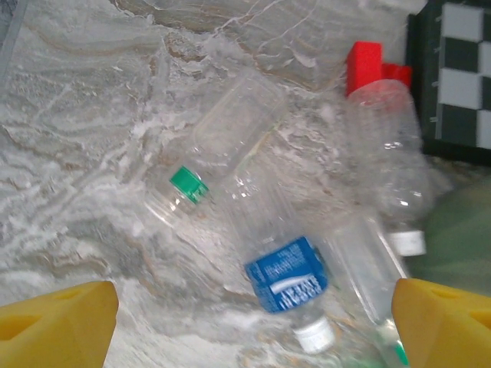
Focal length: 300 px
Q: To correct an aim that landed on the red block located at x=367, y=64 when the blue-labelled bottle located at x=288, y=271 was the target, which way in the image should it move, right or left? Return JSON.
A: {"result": "left"}
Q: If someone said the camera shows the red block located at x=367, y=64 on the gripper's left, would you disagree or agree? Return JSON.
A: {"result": "disagree"}
